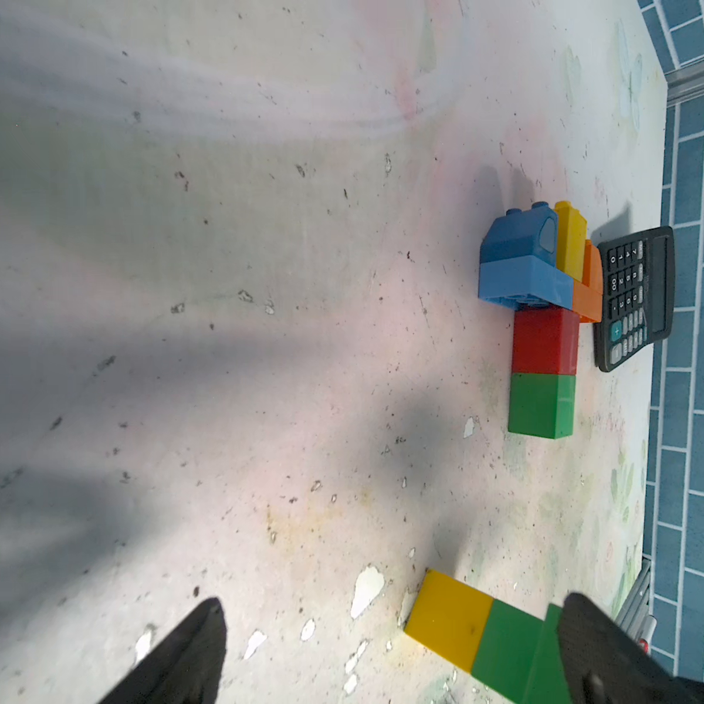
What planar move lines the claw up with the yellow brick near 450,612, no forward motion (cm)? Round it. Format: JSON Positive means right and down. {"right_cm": 3, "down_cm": 9}
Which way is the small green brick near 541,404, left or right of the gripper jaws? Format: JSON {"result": "right"}
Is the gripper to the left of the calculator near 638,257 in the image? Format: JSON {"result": true}
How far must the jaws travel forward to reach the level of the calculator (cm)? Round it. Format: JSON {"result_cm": 35}
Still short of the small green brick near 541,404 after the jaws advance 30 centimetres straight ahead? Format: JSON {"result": false}
